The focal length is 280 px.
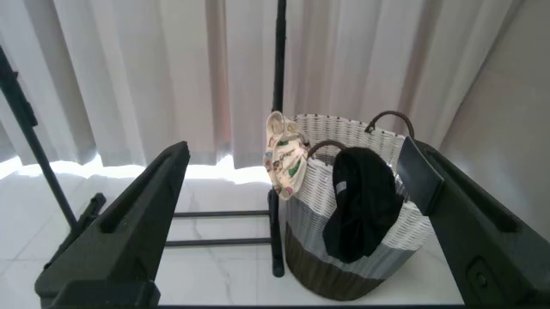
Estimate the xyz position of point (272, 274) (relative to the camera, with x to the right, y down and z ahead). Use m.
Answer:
(-0.001, 0.409, 0.929)

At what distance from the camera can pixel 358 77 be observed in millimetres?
1141

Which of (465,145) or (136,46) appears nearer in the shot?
(136,46)

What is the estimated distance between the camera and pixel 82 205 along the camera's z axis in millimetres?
1115

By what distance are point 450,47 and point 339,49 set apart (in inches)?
19.31

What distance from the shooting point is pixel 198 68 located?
1.10 m

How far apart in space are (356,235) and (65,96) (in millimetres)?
1246

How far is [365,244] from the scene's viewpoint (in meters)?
0.58

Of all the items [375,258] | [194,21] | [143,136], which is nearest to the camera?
[375,258]

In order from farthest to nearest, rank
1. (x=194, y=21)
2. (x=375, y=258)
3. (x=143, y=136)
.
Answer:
1. (x=143, y=136)
2. (x=194, y=21)
3. (x=375, y=258)

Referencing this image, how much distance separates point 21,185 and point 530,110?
6.810 feet

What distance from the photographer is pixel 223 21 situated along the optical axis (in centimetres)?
102.5

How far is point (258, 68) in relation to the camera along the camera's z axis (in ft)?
3.62

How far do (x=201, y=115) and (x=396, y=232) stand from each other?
0.89m

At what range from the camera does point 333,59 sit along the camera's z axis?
3.600 feet

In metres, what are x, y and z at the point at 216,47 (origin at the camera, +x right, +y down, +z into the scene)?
(-0.220, -0.406, 1.070)

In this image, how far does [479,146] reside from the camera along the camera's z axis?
1.23 metres

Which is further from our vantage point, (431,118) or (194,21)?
(431,118)

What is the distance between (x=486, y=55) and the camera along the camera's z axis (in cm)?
120.1

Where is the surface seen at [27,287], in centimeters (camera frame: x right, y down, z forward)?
(-74.6, 41.2, 82.8)

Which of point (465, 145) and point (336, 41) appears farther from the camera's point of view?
point (465, 145)

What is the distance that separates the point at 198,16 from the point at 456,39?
1.03 m

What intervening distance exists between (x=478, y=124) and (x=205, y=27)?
4.084 feet
